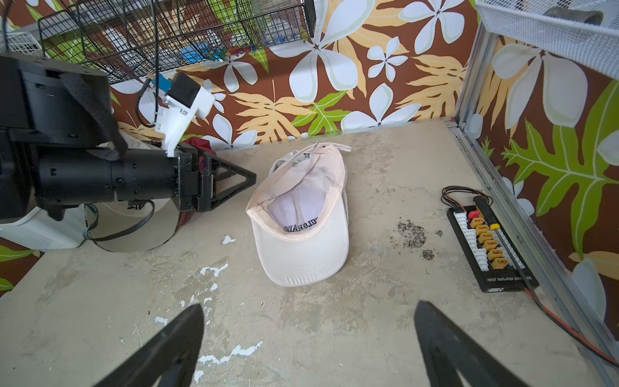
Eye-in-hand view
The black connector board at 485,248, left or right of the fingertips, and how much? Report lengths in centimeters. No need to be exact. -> right by 28 cm
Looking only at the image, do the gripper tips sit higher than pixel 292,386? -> yes
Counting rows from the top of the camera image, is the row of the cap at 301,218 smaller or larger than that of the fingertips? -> smaller
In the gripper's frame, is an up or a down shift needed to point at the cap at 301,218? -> down
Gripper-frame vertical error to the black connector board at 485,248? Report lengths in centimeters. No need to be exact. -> down by 14 cm
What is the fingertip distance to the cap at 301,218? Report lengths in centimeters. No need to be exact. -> 38 cm
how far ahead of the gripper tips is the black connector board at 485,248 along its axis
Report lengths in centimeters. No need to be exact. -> 21 cm
